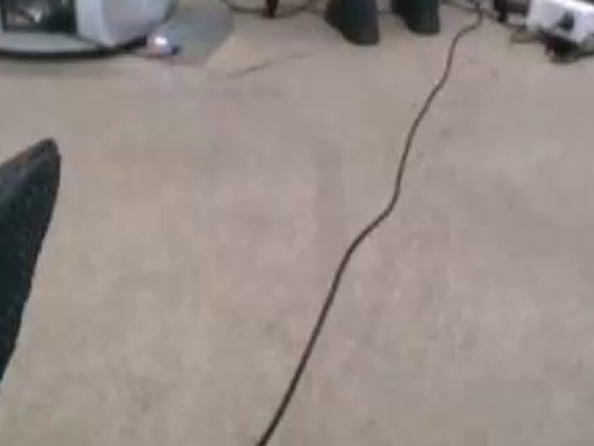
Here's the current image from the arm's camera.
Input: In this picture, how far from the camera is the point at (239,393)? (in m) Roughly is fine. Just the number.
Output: 0.78
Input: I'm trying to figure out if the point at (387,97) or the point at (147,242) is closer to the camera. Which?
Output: point at (147,242)
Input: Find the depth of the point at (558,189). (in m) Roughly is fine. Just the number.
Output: 1.15
